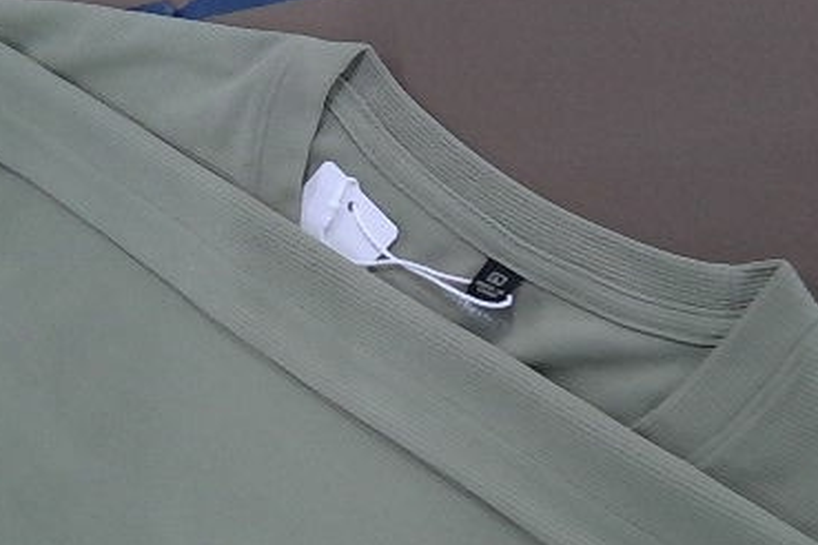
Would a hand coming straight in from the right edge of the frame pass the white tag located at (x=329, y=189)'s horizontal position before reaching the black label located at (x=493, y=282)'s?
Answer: no
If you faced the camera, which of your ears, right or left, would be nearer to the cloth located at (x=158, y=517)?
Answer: right
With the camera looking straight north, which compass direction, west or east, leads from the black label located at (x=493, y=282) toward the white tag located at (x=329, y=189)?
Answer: west
